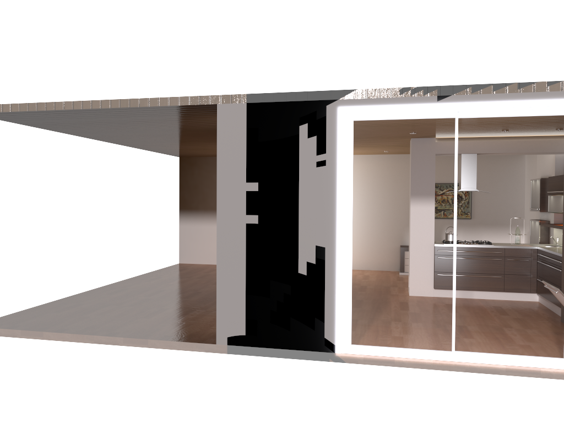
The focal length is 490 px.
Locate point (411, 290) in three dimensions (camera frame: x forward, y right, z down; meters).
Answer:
(8.39, 2.23, 1.36)

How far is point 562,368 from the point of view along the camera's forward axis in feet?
15.6

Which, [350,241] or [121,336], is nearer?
[350,241]

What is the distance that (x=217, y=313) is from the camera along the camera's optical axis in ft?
18.0

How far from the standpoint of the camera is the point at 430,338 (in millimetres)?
5809

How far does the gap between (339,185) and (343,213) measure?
301 millimetres

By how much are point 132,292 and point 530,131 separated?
23.0 ft

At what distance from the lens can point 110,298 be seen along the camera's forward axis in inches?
316

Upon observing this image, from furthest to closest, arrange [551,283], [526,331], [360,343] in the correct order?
[551,283] → [526,331] → [360,343]

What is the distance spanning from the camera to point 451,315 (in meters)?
6.95

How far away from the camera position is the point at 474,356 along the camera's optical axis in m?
4.98

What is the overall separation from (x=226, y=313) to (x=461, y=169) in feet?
16.2

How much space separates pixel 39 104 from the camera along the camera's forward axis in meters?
5.93

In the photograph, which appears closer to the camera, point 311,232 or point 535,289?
point 311,232

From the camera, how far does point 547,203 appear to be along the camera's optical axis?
8.57 metres

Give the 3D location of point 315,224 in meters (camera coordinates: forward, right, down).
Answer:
(5.24, 0.36, 0.14)

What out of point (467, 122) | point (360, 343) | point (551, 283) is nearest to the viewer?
point (360, 343)

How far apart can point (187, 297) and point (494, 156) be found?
7322 millimetres

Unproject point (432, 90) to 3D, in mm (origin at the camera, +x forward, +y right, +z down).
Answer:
(4960, 1524, -1228)

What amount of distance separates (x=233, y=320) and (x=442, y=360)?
2.25 meters

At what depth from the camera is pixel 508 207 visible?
10769 millimetres

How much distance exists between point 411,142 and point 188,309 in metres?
4.59
